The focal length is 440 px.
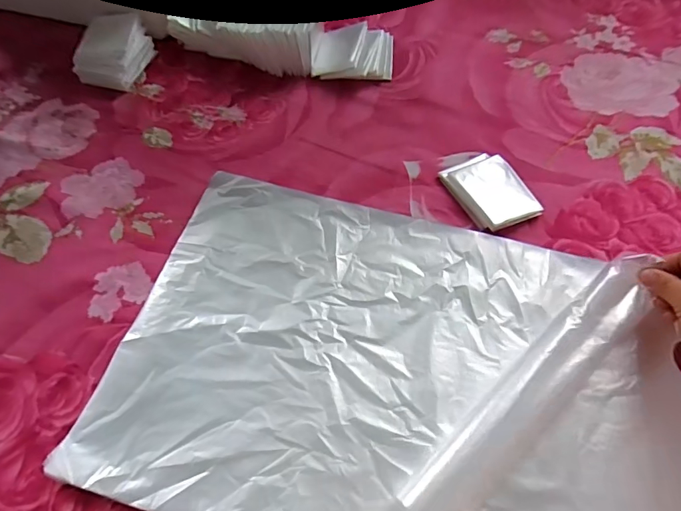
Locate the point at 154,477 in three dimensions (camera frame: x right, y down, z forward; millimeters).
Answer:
(-142, 169, 335)

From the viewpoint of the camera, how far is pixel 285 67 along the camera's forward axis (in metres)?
0.559

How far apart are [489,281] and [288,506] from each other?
0.257m

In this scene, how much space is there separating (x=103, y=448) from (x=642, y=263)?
47.7cm

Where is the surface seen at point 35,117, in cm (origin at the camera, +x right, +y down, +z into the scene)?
(-36.5, -16.5, 52.6)

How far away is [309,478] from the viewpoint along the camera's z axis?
1.090 ft

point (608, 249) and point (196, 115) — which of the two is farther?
point (196, 115)

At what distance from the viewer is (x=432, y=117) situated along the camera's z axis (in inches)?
20.74

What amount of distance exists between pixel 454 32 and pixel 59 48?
1.722 ft

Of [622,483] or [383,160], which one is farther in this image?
[383,160]

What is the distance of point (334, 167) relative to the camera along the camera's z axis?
1.612ft

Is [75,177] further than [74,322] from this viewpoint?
Yes

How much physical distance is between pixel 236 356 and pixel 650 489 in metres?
0.337

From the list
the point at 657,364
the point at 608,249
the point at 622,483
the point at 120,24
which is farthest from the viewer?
the point at 120,24

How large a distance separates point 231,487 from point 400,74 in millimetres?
497

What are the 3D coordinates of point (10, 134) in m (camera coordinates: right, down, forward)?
(-0.381, -0.139, 0.507)

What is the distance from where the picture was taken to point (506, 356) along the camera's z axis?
0.375m

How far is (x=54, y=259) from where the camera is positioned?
43.5cm

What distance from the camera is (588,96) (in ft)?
1.782

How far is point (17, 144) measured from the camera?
50.1 cm

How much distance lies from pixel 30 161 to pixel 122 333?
0.249 meters

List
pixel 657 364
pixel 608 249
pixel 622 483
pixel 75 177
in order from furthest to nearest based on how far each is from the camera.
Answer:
pixel 75 177
pixel 608 249
pixel 657 364
pixel 622 483

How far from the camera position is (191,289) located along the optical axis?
411mm
